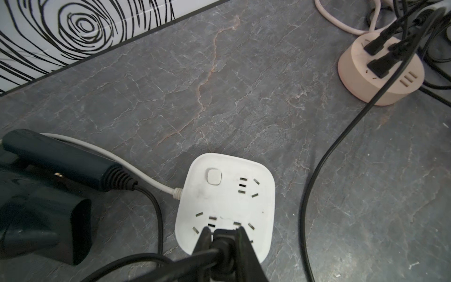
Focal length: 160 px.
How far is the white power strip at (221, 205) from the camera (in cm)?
16.5
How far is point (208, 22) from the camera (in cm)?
28.4
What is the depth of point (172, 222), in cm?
18.2
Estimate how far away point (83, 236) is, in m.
0.153
